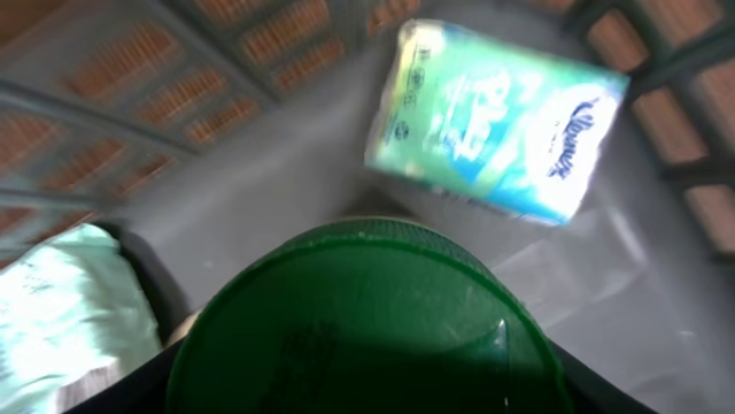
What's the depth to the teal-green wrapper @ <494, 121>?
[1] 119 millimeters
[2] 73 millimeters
1
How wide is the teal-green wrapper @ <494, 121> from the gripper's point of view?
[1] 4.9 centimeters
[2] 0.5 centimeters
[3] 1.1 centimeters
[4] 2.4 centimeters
1
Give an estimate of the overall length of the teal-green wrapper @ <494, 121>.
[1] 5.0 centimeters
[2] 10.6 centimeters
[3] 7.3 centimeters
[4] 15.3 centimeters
3
